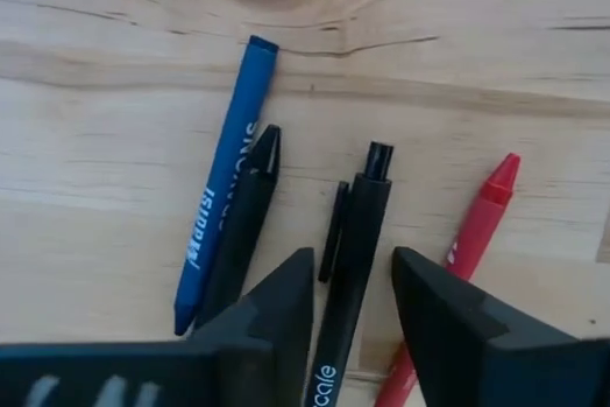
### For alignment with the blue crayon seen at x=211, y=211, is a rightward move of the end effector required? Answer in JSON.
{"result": false}

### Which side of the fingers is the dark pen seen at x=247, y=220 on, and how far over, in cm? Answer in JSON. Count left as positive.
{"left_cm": 3.0}

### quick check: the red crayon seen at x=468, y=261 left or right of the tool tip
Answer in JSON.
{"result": "right"}

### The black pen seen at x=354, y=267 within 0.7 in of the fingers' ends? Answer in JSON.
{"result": true}

